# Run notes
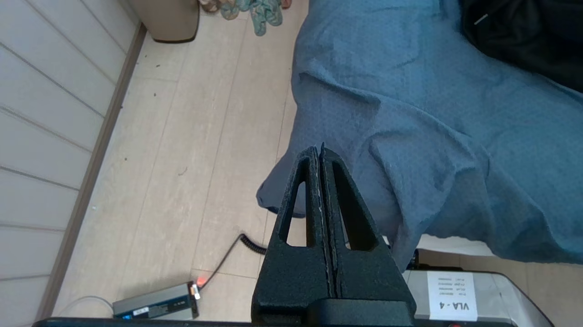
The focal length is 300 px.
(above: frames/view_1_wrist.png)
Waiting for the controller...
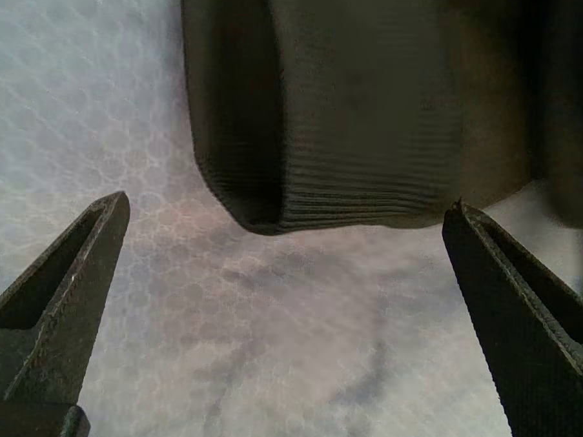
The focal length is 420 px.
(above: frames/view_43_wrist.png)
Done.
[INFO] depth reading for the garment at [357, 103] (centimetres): 13.4
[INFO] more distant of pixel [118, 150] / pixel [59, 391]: pixel [118, 150]
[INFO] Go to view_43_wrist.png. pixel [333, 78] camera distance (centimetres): 13.0
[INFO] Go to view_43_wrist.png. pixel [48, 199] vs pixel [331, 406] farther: pixel [331, 406]
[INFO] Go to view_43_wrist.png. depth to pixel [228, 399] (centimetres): 16.6
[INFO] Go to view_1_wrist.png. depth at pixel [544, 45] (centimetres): 41.3
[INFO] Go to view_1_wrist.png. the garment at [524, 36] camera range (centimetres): 41.8
